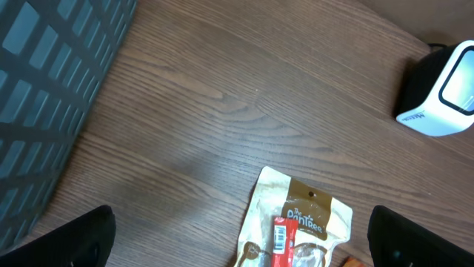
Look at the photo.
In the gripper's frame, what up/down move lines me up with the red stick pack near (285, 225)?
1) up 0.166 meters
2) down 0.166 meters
2
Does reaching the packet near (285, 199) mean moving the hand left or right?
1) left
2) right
2
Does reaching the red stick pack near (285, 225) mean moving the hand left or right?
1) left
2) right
2
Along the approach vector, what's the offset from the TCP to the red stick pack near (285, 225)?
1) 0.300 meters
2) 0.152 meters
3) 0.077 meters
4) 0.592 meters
2
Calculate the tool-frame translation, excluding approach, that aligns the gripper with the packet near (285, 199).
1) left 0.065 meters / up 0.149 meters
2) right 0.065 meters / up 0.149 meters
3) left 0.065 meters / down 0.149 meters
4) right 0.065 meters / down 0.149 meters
4
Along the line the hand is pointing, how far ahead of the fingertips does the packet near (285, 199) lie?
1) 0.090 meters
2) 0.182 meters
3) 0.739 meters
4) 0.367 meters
2
